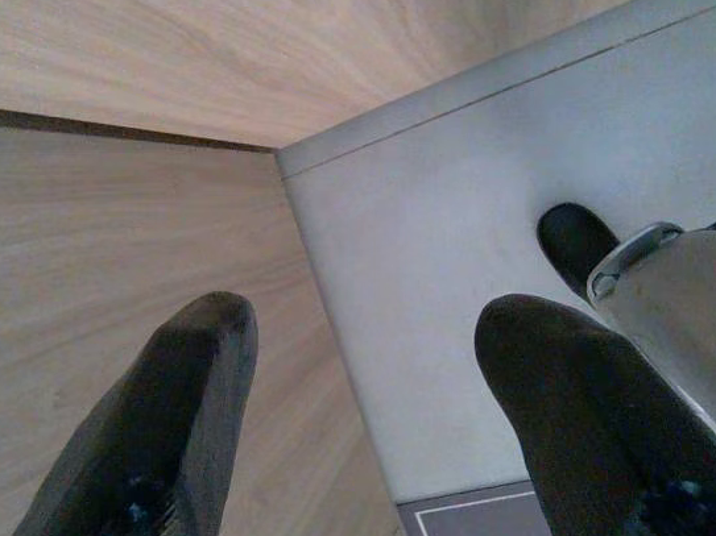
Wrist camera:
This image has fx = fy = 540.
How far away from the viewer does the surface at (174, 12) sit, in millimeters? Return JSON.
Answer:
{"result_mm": 265}
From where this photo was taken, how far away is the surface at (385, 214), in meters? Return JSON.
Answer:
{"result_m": 0.699}
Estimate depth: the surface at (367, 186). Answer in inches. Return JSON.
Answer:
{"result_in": 27.6}
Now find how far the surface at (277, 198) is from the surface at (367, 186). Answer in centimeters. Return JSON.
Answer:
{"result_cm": 11.8}
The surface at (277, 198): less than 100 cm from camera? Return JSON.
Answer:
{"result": true}
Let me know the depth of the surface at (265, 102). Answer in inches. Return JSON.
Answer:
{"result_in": 18.4}
